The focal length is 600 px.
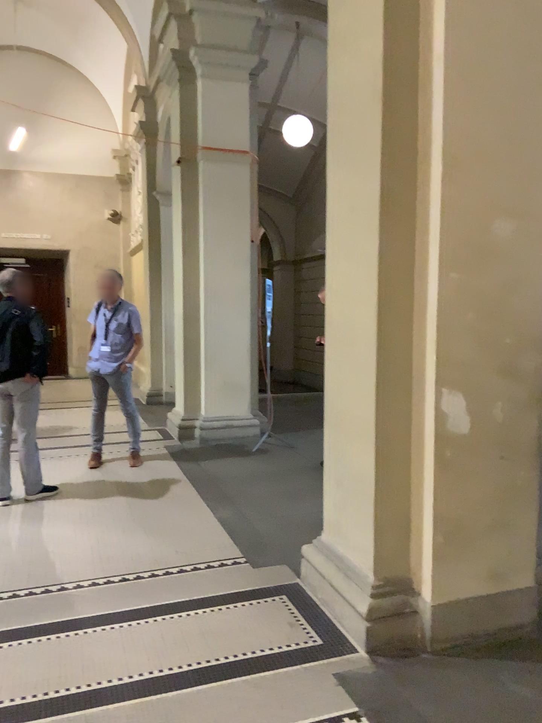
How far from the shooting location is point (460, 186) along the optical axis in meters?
2.54

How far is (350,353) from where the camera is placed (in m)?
2.87

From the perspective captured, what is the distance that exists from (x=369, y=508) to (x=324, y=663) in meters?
0.68

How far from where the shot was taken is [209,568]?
136 inches

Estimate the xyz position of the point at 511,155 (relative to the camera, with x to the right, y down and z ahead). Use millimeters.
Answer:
(1020, -871, 2568)

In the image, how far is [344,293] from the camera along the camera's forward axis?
9.42 ft

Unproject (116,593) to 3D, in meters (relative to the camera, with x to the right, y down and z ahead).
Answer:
(-0.82, 1.22, 3.14)

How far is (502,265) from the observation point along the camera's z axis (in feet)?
8.52

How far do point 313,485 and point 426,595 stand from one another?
91.6 inches

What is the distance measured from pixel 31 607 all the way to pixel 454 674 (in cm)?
201

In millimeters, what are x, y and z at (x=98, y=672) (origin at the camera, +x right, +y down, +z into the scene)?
(-707, 1275, 2453)

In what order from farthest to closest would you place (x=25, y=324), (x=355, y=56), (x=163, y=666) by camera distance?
(x=25, y=324), (x=355, y=56), (x=163, y=666)

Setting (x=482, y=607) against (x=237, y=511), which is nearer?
(x=482, y=607)

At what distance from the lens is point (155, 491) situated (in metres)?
4.77

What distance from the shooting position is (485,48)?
2.50 m

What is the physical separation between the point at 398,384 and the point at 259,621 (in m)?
1.30

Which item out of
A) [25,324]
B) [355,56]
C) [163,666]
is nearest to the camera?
[163,666]

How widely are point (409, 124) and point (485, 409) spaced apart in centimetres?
128

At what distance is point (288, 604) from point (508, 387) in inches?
59.7

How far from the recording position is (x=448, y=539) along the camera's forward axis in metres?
2.65

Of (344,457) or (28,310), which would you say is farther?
(28,310)

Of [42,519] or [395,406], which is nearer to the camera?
[395,406]

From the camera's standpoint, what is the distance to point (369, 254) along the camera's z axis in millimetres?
2738
